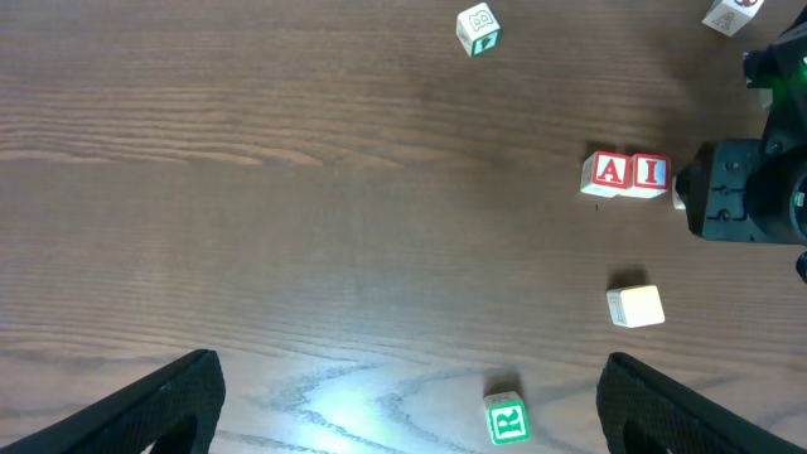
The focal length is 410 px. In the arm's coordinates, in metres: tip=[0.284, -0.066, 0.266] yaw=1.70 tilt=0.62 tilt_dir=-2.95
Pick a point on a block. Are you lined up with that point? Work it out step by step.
Block: pixel (634, 302)
Where the gripper would land, going straight down: (418, 316)
Error right in the image ≈ 0.174 m
Error up in the image ≈ 0.014 m
Image right, in the arm's axes = (cos(yaw), sin(yaw)) = (cos(1.70), sin(1.70)) = (-0.129, 0.992)
Image up, in the arm's axes = (-sin(yaw), cos(yaw)) = (-0.992, -0.129)
Move = error right * image right + error up * image up = 0.174 * (-0.129, 0.992) + 0.014 * (-0.992, -0.129) = (-0.036, 0.171) m
Target = tip + move = (0.284, -0.066) + (-0.036, 0.171) = (0.248, 0.105) m
Distance to move = sqrt((-0.036)^2 + 0.171^2) = 0.175 m
Lined up (within 0.02 m)? 0.175 >= 0.02, so no
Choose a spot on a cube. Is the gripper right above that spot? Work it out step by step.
Cube: pixel (508, 421)
Where the gripper would land, going straight down: (418, 316)
Error right in the image ≈ 0.070 m
Error up in the image ≈ -0.079 m
Image right, in the arm's axes = (cos(yaw), sin(yaw)) = (cos(1.70), sin(1.70)) = (-0.129, 0.992)
Image up, in the arm's axes = (-sin(yaw), cos(yaw)) = (-0.992, -0.129)
Move = error right * image right + error up * image up = 0.070 * (-0.129, 0.992) + (-0.079) * (-0.992, -0.129) = (0.069, 0.080) m
Target = tip + move = (0.284, -0.066) + (0.069, 0.080) = (0.353, 0.014) m
Distance to move = sqrt(0.069^2 + 0.080^2) = 0.106 m
Lined up (within 0.02 m)? 0.106 >= 0.02, so no
